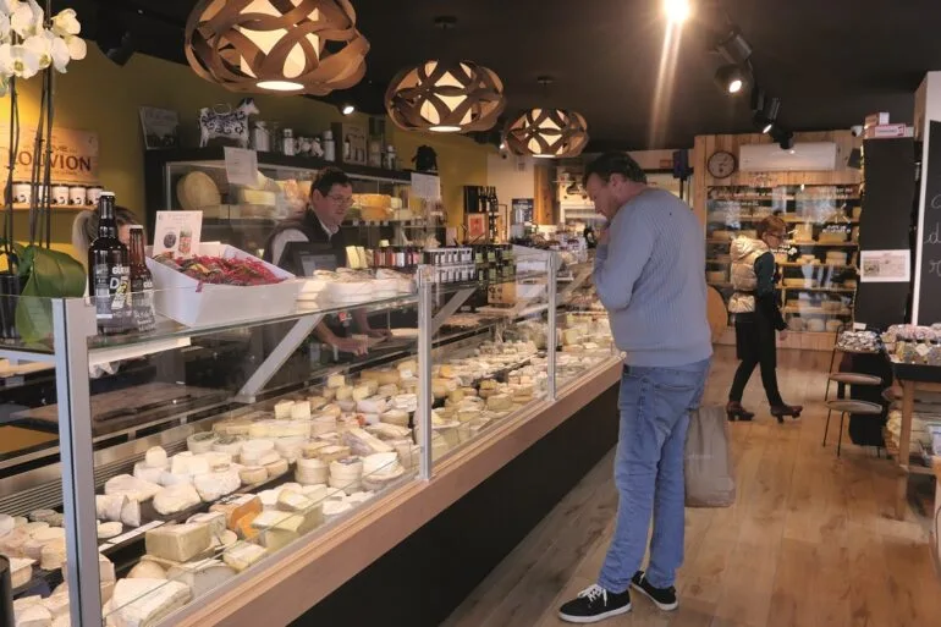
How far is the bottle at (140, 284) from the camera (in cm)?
138.0
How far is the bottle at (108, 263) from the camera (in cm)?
136.0
